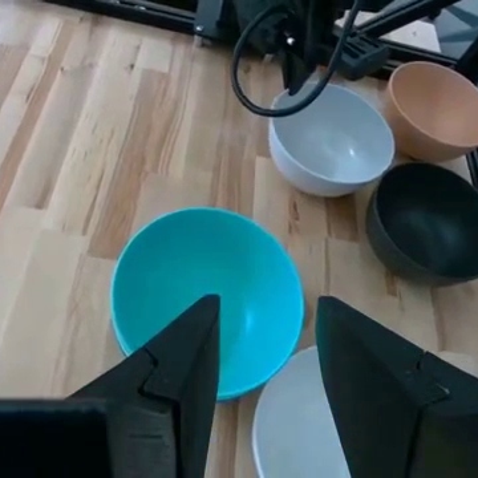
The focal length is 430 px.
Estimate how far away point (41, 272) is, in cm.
42.4
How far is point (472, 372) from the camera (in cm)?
47.1
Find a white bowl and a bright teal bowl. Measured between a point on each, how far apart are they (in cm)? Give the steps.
White bowl: pixel (332, 146), depth ≈ 55.7 cm
Bright teal bowl: pixel (202, 252), depth ≈ 38.5 cm
Gap across the image ≈ 20.4 cm
Depth gap = 55.7 - 38.5 = 17.2 cm
Distance = sqrt(gap across the image^2 + depth gap^2) = sqrt(20.4^2 + 17.2^2) = 26.7 cm
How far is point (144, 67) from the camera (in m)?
0.585
